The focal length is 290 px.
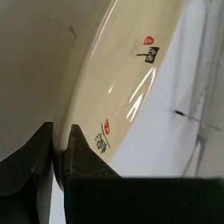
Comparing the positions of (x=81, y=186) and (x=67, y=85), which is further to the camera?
(x=67, y=85)

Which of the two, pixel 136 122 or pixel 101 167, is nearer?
pixel 101 167

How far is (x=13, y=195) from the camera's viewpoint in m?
0.054

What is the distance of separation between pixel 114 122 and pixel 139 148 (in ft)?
0.567

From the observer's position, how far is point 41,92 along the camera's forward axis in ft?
0.542

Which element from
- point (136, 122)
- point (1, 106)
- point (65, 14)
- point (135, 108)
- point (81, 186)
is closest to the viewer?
point (81, 186)

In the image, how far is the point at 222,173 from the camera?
39.64 inches

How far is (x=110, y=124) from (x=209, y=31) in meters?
0.493

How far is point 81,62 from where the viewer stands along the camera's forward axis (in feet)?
0.348

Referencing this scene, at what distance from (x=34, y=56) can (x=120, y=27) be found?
0.197 feet

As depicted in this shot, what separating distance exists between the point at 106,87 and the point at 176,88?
30.9 cm

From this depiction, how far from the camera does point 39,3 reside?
0.142 m

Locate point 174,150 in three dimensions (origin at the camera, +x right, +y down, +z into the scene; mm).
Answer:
(123, 77, 608)

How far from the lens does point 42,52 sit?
156mm

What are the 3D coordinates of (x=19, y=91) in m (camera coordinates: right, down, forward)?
(-0.049, -0.011, 0.148)

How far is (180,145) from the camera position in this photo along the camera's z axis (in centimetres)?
66.4

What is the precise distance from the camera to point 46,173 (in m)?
0.104
